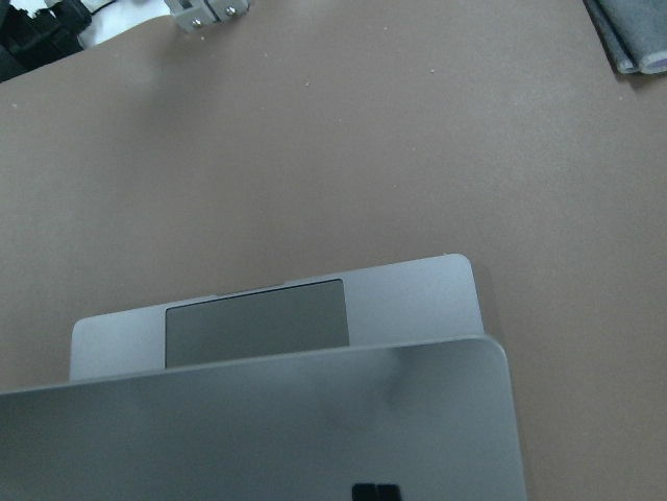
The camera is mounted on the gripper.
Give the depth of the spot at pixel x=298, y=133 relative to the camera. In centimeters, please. 37.8 centimeters
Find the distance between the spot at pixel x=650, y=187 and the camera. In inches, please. 11.7 inches
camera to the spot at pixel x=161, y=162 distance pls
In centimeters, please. 40.9 centimeters
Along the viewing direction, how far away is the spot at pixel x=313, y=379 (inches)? 10.1 inches
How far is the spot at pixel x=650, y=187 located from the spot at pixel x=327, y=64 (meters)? 0.247 meters
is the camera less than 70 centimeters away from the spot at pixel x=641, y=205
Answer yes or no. yes
